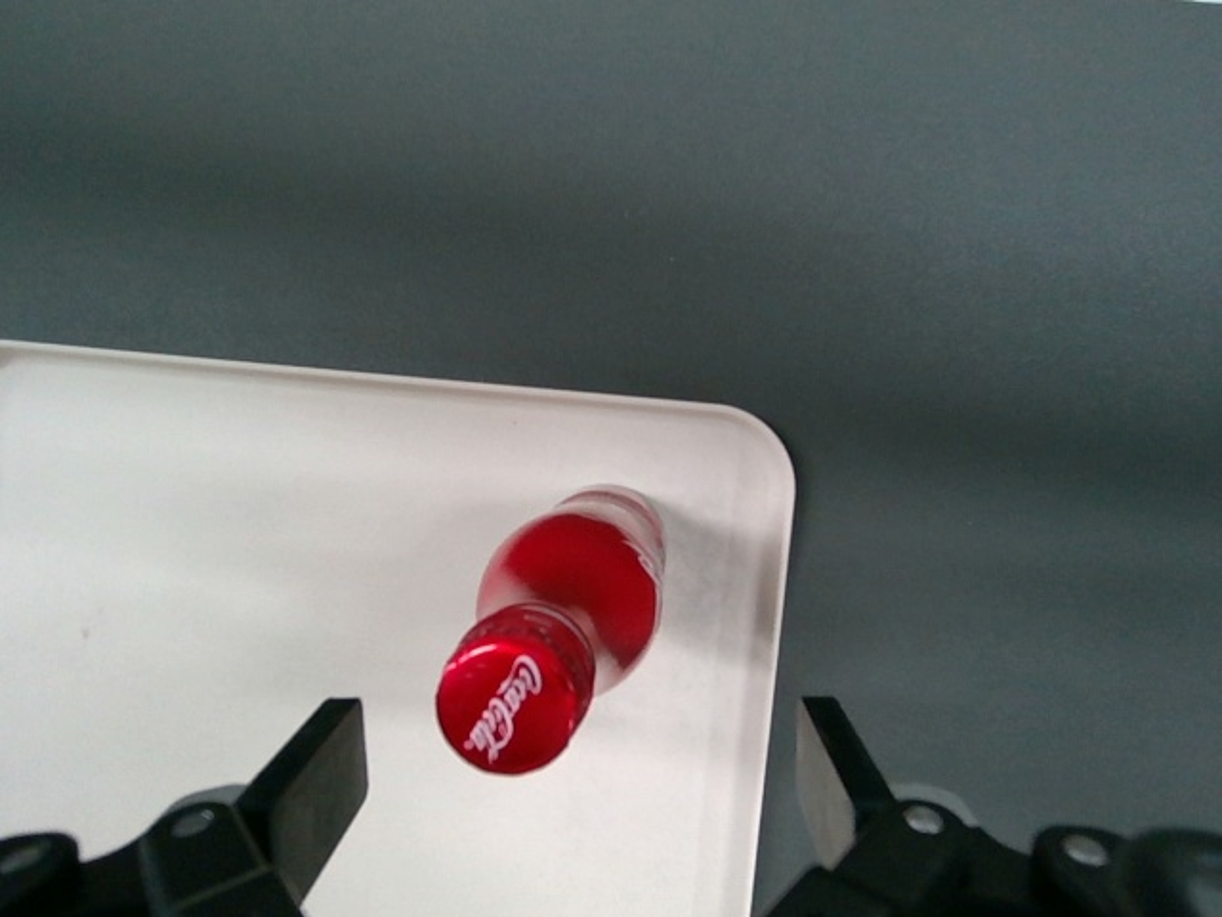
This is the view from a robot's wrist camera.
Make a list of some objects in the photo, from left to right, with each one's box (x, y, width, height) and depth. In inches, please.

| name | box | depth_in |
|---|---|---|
| white tray | [0, 342, 794, 575] | 12.9 |
| red Coca-Cola bottle | [435, 485, 229, 289] | 7.1 |

